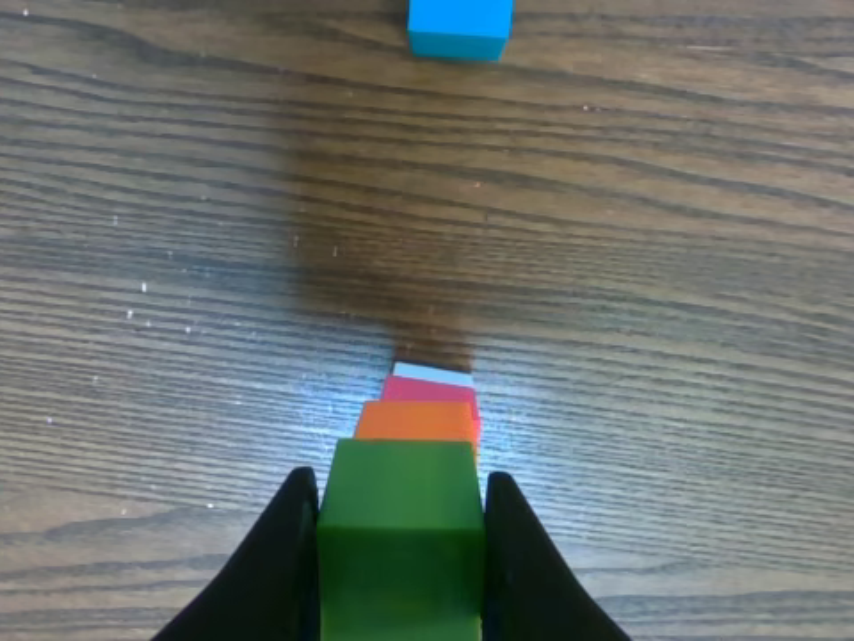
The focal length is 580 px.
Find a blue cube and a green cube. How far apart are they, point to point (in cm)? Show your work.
Blue cube: pixel (459, 27), depth ≈ 14.7 cm
Green cube: pixel (399, 531), depth ≈ 7.9 cm
Gap across the image ≈ 10.4 cm
Depth gap = 14.7 - 7.9 = 6.8 cm
Distance = sqrt(gap across the image^2 + depth gap^2) = sqrt(10.4^2 + 6.8^2) = 12.4 cm
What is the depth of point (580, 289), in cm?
18.4
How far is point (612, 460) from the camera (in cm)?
19.5
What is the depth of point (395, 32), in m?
0.172
